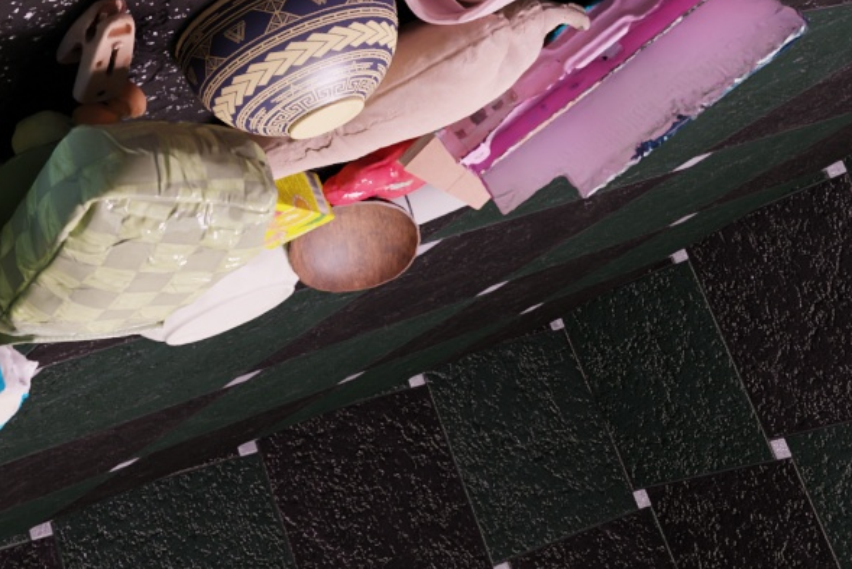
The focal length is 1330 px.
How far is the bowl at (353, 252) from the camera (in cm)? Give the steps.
Edge pixels: (288, 261), (419, 234)
True span: about 10.4 cm
Apparent span = sqrt((419 - 288)^2 + (261 - 234)^2) = 134 px
Depth = focal length * true span / apparent span = 1330 * 10.4 / 134 = 103.2 cm
